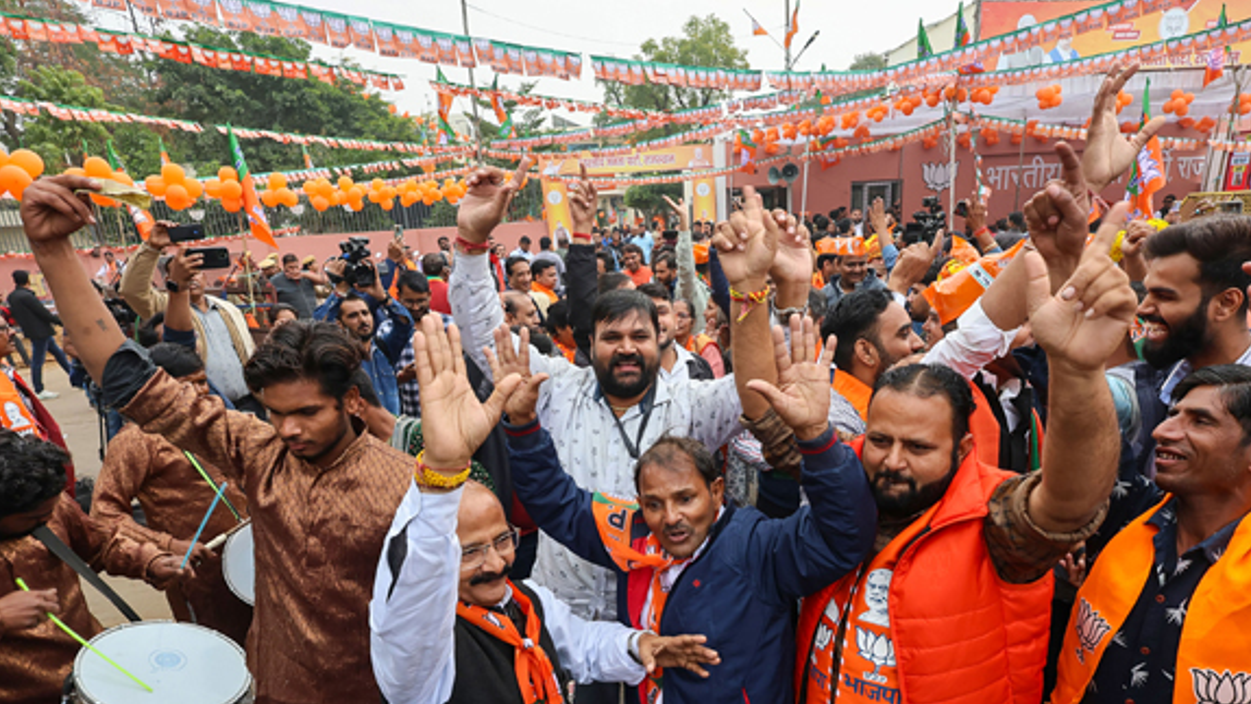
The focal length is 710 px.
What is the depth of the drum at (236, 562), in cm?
272.9
